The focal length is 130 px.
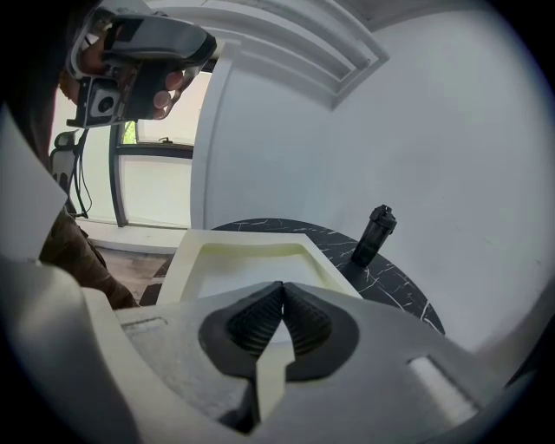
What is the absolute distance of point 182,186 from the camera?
121.2 centimetres

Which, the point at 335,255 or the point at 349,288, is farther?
the point at 335,255

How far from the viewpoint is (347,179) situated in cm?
91.1

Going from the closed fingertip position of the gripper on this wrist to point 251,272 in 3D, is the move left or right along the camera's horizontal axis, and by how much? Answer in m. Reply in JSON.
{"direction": "left", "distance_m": 0.054}

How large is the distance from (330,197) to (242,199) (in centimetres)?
77.1

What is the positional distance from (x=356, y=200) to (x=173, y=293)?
99.9 cm

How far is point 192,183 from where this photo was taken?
2.984ft

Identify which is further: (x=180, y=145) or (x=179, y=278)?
(x=180, y=145)

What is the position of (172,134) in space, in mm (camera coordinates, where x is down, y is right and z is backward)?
(-948, -1216, -1084)

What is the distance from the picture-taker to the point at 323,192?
3.771ft

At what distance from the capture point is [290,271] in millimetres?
305

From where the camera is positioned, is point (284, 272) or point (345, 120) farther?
point (345, 120)

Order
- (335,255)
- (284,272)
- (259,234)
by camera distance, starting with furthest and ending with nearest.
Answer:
(335,255)
(259,234)
(284,272)

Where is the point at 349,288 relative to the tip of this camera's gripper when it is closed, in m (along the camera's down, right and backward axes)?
(0.087, 0.148, -0.119)

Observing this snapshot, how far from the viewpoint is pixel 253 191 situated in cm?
113.9

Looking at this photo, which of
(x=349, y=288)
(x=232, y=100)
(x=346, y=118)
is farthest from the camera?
(x=346, y=118)

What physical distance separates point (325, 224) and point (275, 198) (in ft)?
1.705

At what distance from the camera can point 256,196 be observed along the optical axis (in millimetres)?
1166

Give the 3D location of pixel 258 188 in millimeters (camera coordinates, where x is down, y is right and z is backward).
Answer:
(-265, -183, -1144)

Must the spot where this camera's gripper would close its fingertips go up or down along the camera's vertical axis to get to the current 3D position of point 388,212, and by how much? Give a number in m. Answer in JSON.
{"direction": "up", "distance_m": 0.070}

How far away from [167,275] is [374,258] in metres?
0.674

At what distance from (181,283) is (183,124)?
1729 millimetres

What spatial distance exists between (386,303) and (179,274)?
0.489m

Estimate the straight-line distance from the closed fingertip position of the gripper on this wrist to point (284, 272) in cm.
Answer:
20.8

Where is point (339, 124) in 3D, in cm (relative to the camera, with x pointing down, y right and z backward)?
(-85.0, 54.3, -97.5)

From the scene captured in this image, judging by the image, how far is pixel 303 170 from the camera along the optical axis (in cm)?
119.8

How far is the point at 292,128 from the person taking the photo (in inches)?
39.58
